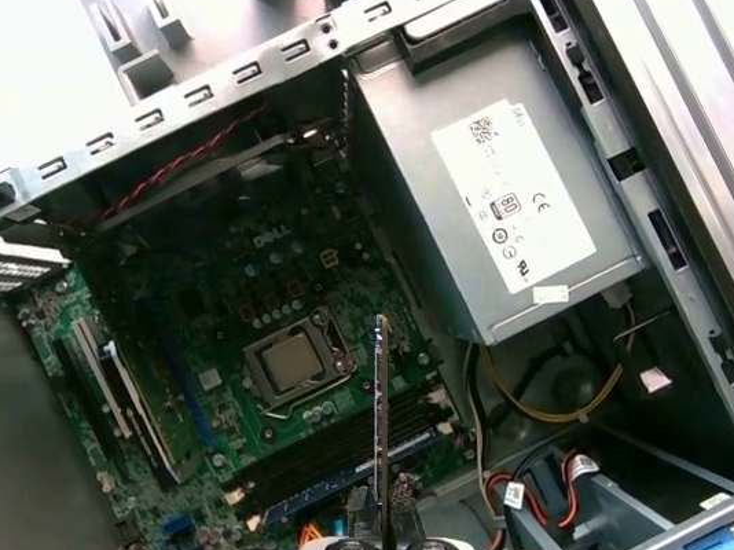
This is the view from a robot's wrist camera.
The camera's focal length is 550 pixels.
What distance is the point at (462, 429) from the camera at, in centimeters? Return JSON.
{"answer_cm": 36.8}
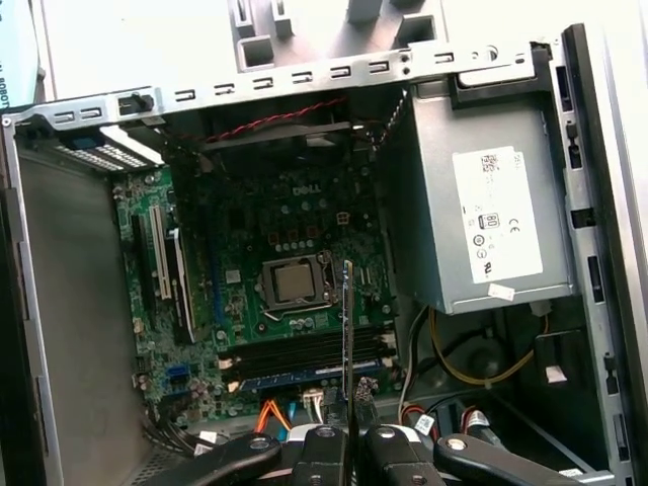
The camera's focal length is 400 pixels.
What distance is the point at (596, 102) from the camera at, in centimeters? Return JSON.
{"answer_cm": 22.4}
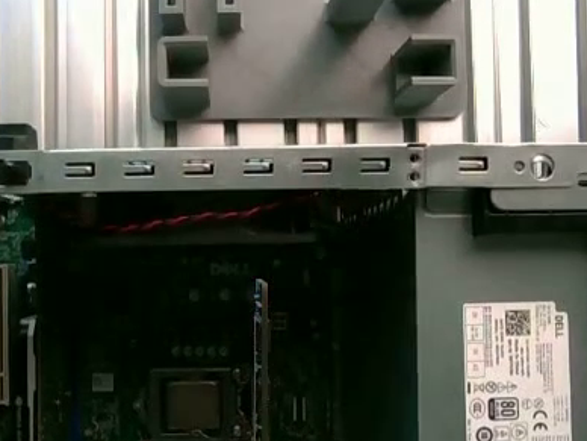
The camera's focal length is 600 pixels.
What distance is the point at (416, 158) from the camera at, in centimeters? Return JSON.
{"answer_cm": 23.4}
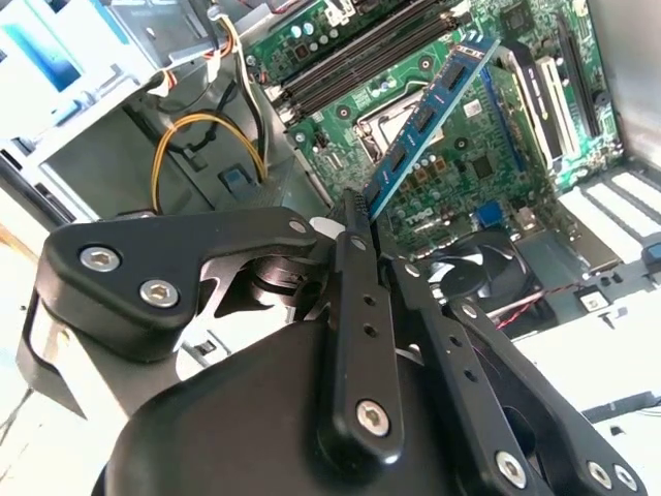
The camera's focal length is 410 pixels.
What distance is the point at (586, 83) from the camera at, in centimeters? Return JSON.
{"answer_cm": 32.0}
